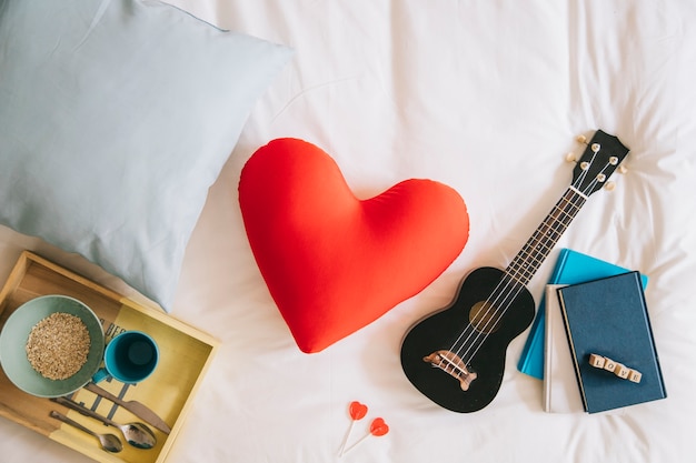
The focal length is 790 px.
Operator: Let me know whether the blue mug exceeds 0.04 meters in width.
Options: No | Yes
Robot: Yes
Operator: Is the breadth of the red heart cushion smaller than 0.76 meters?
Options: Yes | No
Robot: Yes
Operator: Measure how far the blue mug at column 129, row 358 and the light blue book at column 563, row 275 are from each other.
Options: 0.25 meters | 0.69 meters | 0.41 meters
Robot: 0.69 meters
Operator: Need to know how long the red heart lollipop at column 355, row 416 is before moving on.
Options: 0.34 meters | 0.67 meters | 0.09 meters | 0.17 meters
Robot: 0.09 meters
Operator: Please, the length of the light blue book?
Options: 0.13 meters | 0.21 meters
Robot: 0.21 meters
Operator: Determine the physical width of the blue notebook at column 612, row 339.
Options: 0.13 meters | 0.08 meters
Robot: 0.13 meters
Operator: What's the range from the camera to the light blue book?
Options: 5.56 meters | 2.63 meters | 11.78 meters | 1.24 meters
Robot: 1.24 meters
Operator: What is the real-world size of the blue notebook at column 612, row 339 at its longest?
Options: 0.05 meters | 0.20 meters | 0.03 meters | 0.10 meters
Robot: 0.20 meters
